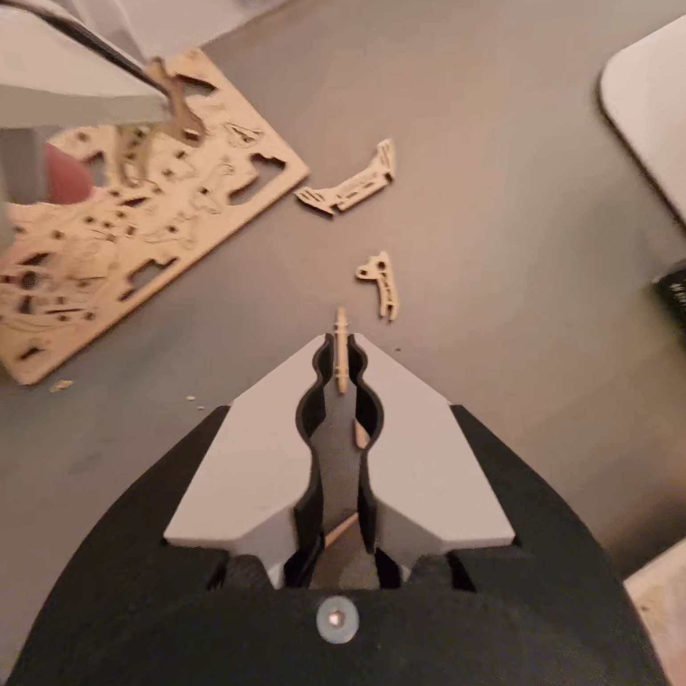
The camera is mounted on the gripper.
Input: How far into the scene is pixel (448, 60), counting from the camera? Measure in cm. No need to be exact. Say it as you would aloud.
Output: twenty-one centimetres
Input: is the flat curvy cut-out located at (176, 101) nearer to camera compared to the grey table located at (493, 129)
Write 1 for yes and 0 for no.
Output: 1
Input: Depth of the laser-cut plywood sheet located at (99, 259) from the viewer? Measure in cm. No need to be exact. Say it as you would aloud.
Output: seventeen centimetres
Input: How far apart, point to point, are the flat curvy cut-out located at (176, 101) and the laser-cut plywood sheet located at (99, 259)? Measure in cm. No need to be exact. Say it as you would aloud.
Output: eleven centimetres
Input: Is pixel (38, 80) set back farther from the camera than pixel (477, 560)? Write 1 for yes and 0 for no.
Output: 1
Input: How far is pixel (508, 518) from where the picture was taken? Measure in cm. No need to be exact. Say it as you would aloud.
Output: six centimetres
Input: Range to pixel (480, 136)? Measure in cm. No need to be exact. Say it as you would aloud.
Output: twenty-one centimetres
Input: Where along the depth axis is pixel (119, 458), counting from the camera? Measure in cm. No need to be exact. Say it as you would aloud.
Output: sixteen centimetres
